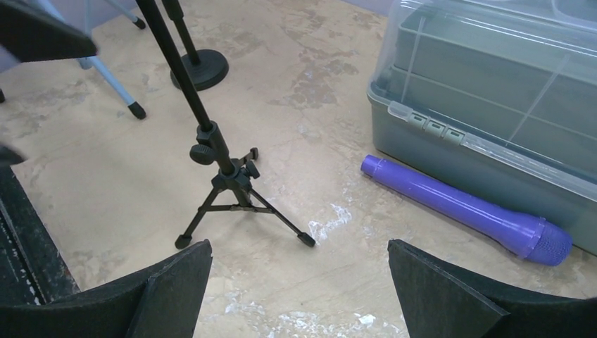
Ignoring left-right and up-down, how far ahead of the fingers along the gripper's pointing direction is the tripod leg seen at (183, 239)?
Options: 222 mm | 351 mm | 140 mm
140 mm
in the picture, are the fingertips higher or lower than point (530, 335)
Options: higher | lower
higher
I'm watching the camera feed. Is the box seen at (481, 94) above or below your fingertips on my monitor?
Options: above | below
above
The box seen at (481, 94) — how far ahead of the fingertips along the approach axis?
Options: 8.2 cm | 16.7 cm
16.7 cm
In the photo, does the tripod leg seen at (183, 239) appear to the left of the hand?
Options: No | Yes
Yes
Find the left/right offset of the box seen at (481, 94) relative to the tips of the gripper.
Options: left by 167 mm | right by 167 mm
right by 167 mm
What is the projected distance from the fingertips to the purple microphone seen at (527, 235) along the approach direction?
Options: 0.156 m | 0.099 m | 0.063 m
0.099 m
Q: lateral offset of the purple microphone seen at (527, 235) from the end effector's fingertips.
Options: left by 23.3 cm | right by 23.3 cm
right by 23.3 cm
